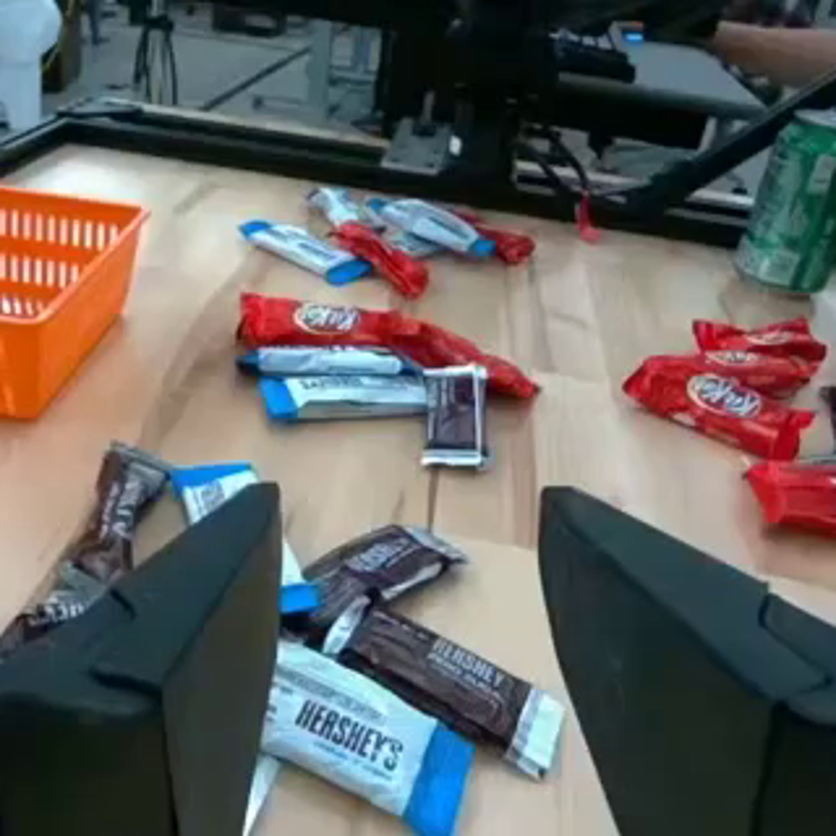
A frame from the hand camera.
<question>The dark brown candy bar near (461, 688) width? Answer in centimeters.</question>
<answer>2.4 centimeters</answer>
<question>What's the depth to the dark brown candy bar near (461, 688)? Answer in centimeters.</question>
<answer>26.3 centimeters</answer>
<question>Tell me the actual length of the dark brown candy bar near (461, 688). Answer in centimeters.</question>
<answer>6.9 centimeters</answer>
